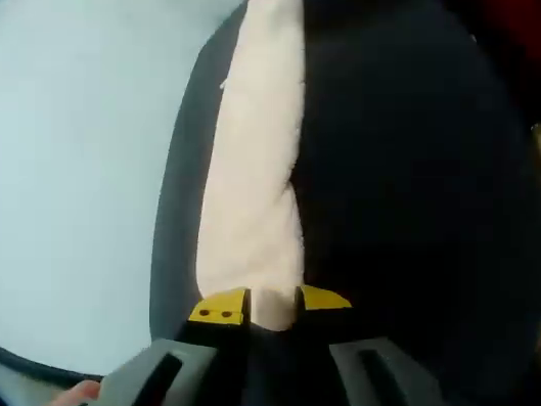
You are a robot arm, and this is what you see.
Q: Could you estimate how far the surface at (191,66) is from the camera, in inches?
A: Roughly 26.1 inches from the viewpoint.
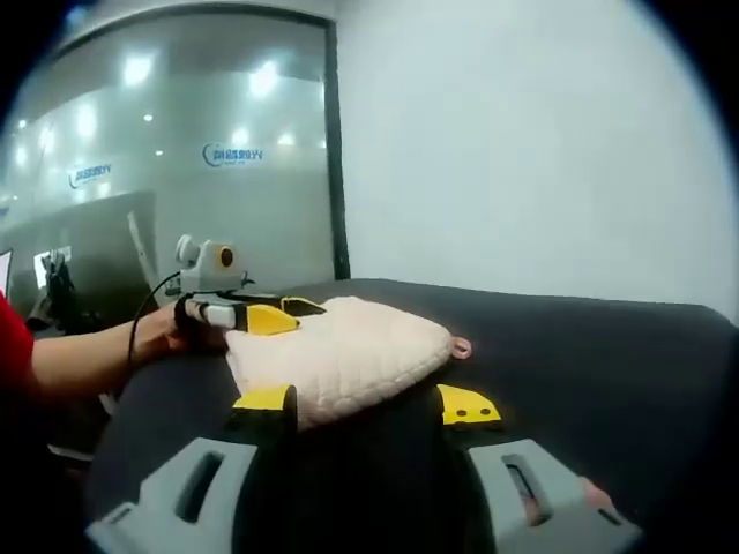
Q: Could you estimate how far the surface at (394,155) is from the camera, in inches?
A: Roughly 28.5 inches from the viewpoint.
